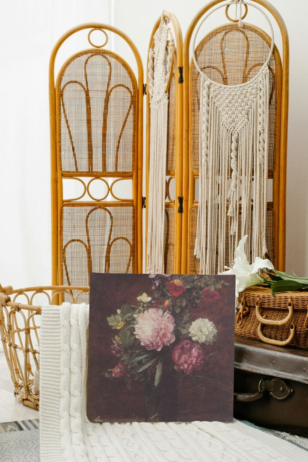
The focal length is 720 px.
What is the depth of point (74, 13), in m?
4.012
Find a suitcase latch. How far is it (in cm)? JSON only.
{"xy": [275, 388], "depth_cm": 229.3}
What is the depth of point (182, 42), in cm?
302.1
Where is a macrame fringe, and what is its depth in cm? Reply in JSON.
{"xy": [236, 156], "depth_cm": 293.0}
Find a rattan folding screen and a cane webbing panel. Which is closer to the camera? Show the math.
Rattan folding screen: at (95, 160), depth ≈ 334.2 cm
Cane webbing panel: at (233, 69), depth ≈ 293.5 cm
Compare the depths: 293.5 < 334.2
Closer to the camera: cane webbing panel
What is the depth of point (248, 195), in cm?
291.7
